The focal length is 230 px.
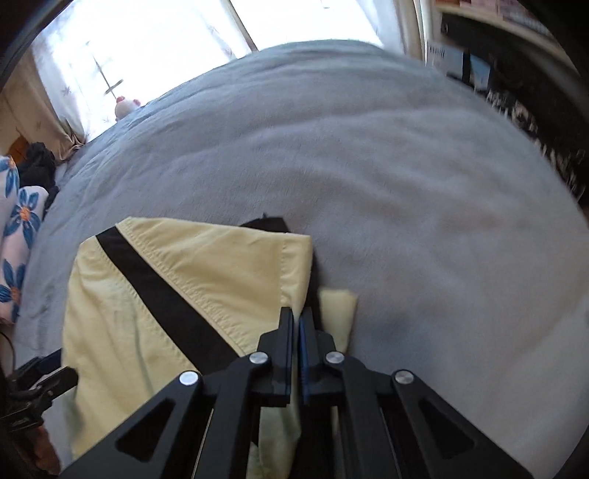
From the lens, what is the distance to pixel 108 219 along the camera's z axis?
26.8 cm

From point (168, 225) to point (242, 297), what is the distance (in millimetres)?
96

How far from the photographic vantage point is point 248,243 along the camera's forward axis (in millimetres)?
146

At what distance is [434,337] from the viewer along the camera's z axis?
0.404ft

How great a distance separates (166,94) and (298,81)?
0.66 metres

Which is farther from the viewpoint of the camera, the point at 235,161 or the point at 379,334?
the point at 235,161

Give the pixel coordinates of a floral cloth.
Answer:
(15, 236)

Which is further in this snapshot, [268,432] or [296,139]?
[296,139]

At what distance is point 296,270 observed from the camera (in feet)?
0.43

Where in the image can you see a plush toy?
[125,105]

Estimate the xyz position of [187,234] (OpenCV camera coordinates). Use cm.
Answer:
(-8.3, -1.5, 16.0)

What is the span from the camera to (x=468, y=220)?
156 mm

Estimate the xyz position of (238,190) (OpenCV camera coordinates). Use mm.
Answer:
(-59, -65, 223)

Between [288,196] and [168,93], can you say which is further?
[168,93]

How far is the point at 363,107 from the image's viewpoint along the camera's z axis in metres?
0.27

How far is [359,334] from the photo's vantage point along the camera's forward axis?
0.14 m

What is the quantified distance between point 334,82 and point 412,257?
0.36 m

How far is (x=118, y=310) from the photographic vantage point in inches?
5.12

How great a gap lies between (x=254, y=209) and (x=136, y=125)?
2.088ft
